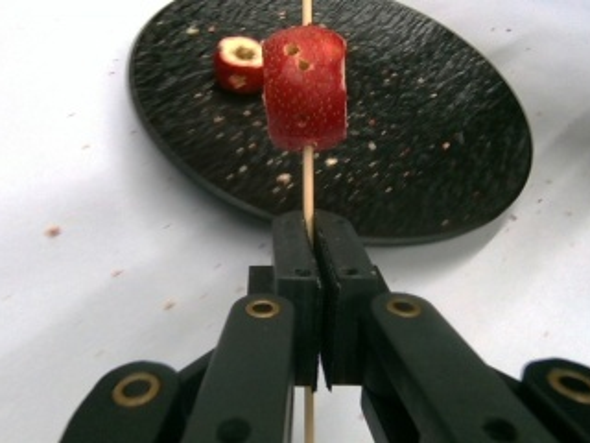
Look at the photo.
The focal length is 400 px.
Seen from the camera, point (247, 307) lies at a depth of 6.7 centimetres.
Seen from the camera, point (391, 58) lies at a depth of 25.4 centimetres.
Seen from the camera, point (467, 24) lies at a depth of 32.8 centimetres.
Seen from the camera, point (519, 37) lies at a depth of 33.0 centimetres.
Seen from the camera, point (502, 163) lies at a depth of 20.0 centimetres.
